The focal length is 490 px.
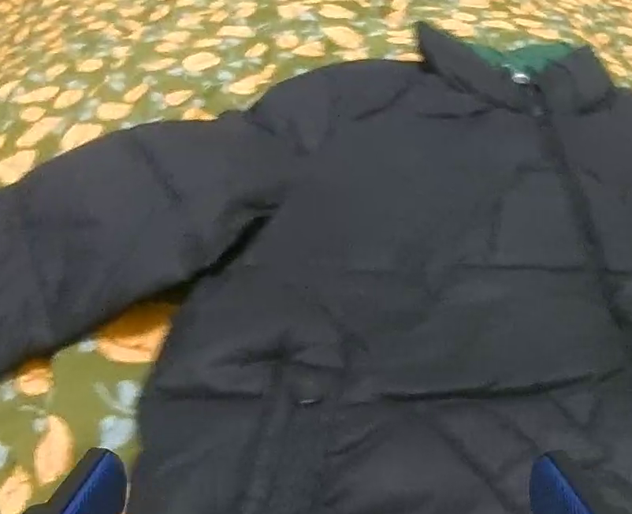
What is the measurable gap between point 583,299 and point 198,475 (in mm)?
227

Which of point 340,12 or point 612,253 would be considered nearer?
point 612,253

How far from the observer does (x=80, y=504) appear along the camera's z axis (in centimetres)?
7.9

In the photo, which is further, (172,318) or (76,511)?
(172,318)

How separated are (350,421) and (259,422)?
41mm

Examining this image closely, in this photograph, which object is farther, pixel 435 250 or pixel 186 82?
pixel 186 82

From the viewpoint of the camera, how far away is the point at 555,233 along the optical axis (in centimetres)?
29.1

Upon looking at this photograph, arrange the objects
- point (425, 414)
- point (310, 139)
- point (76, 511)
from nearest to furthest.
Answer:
point (76, 511) < point (425, 414) < point (310, 139)

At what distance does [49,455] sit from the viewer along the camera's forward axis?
214 mm

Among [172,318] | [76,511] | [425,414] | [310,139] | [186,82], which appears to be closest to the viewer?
[76,511]

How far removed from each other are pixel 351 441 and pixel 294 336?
64mm

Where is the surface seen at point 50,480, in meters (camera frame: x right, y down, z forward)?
(-0.139, 0.111, 0.205)

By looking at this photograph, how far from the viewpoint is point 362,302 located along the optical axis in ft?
0.846

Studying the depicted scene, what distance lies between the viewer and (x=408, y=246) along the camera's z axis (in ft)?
0.915

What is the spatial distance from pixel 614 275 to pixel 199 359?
25.0cm

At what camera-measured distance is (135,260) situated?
0.275m

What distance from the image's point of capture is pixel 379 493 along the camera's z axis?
7.22 inches

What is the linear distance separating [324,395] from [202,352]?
0.210 ft

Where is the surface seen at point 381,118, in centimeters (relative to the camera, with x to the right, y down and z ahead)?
(5.0, -10.9, 36.9)

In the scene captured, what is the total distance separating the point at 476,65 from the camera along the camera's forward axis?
0.418 metres

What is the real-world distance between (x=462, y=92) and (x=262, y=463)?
352 mm

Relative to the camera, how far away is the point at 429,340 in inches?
9.42

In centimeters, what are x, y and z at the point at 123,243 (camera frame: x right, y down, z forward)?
(-11.8, -1.1, 28.3)
